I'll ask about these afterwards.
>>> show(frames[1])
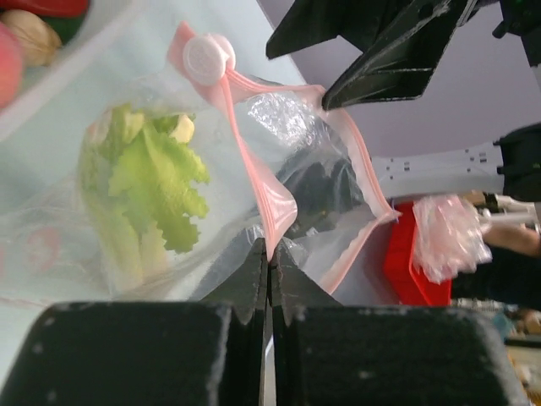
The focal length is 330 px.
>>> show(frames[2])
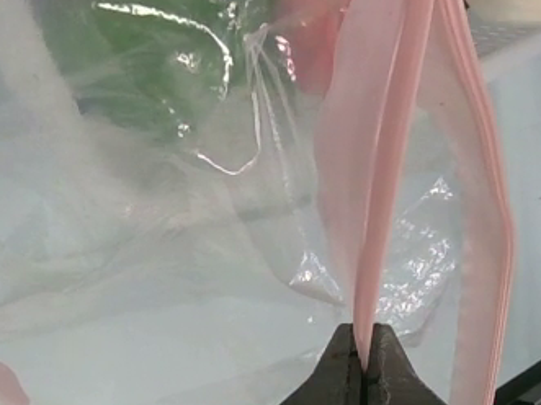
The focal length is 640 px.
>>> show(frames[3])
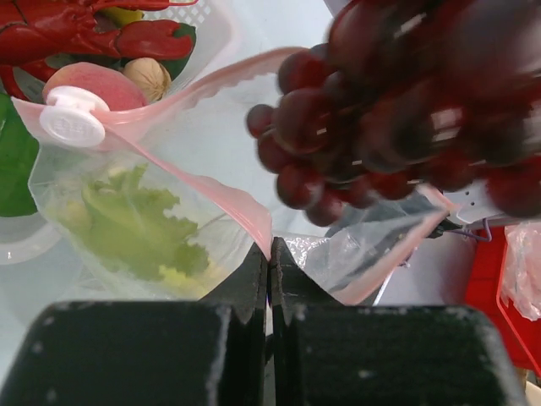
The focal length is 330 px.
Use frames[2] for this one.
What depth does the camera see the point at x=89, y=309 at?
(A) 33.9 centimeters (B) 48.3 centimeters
(A)
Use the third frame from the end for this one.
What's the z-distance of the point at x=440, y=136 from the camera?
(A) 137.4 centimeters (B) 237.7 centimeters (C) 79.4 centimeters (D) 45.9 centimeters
(C)
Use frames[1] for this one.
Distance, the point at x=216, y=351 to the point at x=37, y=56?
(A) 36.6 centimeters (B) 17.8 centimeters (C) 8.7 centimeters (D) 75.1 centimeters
(A)
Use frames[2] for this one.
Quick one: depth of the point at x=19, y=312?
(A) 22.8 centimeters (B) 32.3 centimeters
(B)
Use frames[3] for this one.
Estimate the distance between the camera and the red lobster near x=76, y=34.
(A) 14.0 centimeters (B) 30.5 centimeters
(B)
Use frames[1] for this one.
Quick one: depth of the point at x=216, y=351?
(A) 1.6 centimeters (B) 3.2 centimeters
(B)
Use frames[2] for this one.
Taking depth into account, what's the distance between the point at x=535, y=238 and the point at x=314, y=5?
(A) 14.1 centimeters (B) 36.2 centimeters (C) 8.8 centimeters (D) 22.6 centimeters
(B)
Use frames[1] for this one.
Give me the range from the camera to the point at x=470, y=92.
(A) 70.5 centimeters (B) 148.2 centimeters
(A)
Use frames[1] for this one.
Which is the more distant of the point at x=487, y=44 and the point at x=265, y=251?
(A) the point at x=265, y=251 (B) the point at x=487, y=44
(B)
